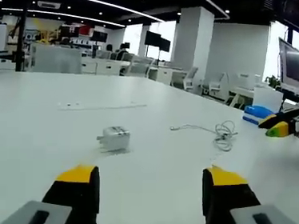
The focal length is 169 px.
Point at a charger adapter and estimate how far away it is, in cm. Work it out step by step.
Position in the image: (114, 139)
Endpoints: (97, 140), (130, 137)
Size in pixels = √((130 - 97)² + (140 - 137)²) = 33 px
Real size ≈ 5.6 cm
Distance = focal length × real size / size in pixels = 169 × 5.6 / 33 = 28.7 cm
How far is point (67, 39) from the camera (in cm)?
442.2
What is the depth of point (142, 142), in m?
0.33
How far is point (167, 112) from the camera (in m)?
0.56
